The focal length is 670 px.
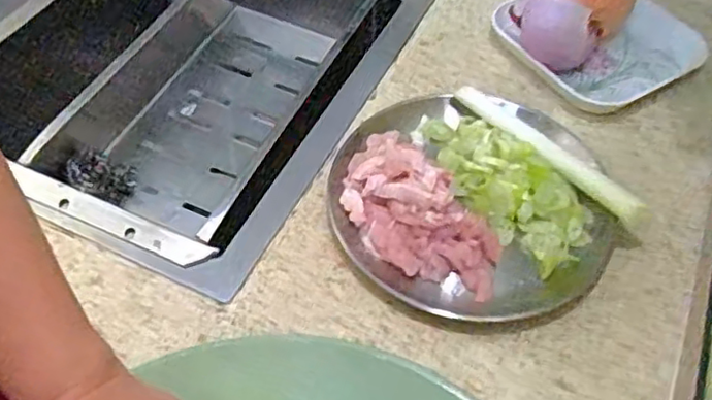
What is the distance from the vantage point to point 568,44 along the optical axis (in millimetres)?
508

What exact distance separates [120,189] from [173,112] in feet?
0.315

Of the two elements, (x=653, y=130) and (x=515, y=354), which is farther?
(x=653, y=130)

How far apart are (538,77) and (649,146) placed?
10.2cm

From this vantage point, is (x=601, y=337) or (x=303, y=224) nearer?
(x=601, y=337)

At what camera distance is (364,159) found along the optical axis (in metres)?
0.476

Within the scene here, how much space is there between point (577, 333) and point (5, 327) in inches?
12.84

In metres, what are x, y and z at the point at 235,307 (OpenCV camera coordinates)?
(-0.077, 0.069, 0.427)

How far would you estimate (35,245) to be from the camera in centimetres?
34.1

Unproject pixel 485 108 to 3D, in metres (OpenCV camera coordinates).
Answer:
(0.099, -0.070, 0.509)

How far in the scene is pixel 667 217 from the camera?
47.7 cm

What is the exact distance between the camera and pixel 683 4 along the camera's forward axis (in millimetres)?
629

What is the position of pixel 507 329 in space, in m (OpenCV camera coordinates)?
(0.095, 0.082, 0.421)

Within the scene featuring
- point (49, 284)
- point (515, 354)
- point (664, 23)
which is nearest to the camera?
point (49, 284)

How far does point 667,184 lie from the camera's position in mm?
496

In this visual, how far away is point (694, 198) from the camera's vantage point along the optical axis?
48.8 centimetres

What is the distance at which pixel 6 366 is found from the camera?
0.333m

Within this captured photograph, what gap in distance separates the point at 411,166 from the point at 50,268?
0.228 metres

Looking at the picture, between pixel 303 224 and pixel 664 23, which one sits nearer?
pixel 303 224

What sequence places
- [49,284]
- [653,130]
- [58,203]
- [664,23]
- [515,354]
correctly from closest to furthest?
[49,284] < [515,354] < [58,203] < [653,130] < [664,23]

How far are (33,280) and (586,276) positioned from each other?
1.078 feet

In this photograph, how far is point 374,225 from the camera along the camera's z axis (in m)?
0.452

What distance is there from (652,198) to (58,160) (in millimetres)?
451
